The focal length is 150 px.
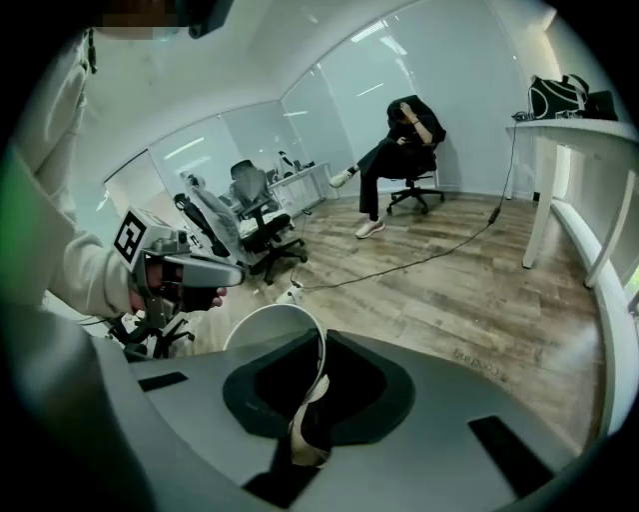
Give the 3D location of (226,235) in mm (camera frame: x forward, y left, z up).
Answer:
(1035, 773, 183)

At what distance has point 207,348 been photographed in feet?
2.927

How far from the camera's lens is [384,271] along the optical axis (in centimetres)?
92.4

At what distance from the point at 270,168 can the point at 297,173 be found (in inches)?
24.70

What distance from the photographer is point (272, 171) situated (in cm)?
226.4

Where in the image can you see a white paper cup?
(271, 335)

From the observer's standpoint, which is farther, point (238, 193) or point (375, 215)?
point (238, 193)

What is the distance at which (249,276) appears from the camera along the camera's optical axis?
1.578 m

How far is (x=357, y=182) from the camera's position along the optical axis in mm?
2331

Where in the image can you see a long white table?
(574,125)

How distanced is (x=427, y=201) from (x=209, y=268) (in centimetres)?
196.0

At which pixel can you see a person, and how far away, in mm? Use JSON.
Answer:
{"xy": [394, 150], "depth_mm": 894}

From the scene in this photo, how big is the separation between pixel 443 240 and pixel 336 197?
2.301 meters

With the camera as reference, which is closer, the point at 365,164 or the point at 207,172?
the point at 365,164

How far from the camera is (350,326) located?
717 millimetres

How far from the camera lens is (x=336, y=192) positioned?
2.792m

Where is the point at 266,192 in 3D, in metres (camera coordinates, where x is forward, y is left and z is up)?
(1.772, 0.767, 0.862)

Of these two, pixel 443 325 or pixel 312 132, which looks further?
pixel 312 132

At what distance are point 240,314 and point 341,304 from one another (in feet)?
2.832

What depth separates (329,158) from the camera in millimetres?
2353

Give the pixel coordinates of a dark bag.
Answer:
[559, 95]
